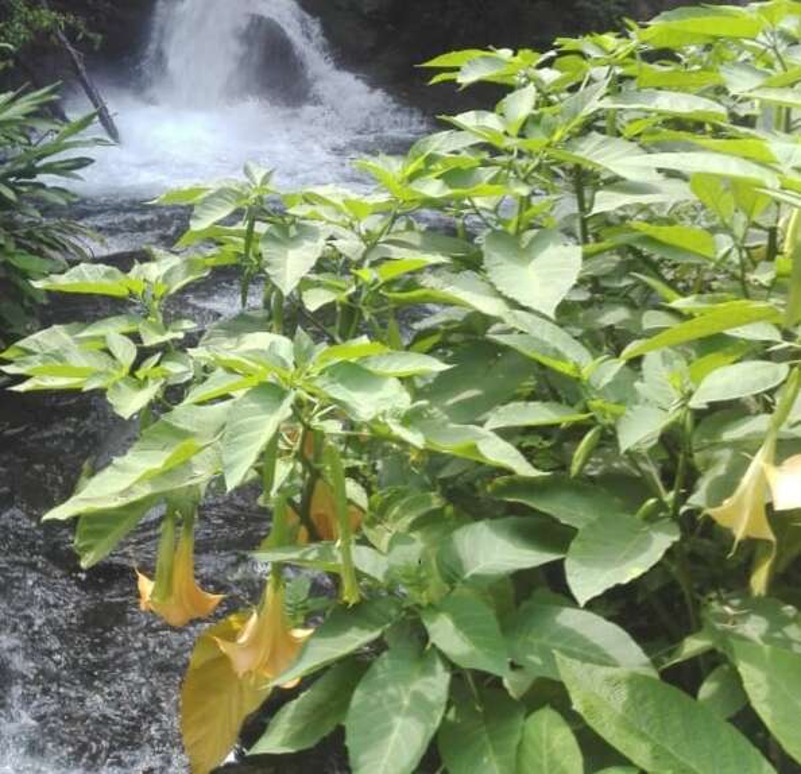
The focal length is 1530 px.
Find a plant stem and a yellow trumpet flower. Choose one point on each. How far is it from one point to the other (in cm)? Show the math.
Plant stem: pixel (581, 204), depth ~ 256.1 cm
Yellow trumpet flower: pixel (175, 580), depth ~ 238.1 cm
Difference across the image ~ 88.9 cm
Depth difference = 256.1 - 238.1 = 18.0 cm
Total distance = sqrt(difference across the image**2 + depth difference**2) = sqrt(88.9**2 + 18.0**2) = 90.7 cm
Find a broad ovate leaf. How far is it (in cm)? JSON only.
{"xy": [568, 638], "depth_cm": 204.5}
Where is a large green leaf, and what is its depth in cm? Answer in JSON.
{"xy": [155, 463], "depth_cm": 209.8}
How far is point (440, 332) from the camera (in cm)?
257.4
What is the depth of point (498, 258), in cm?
234.8
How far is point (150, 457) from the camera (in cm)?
210.7
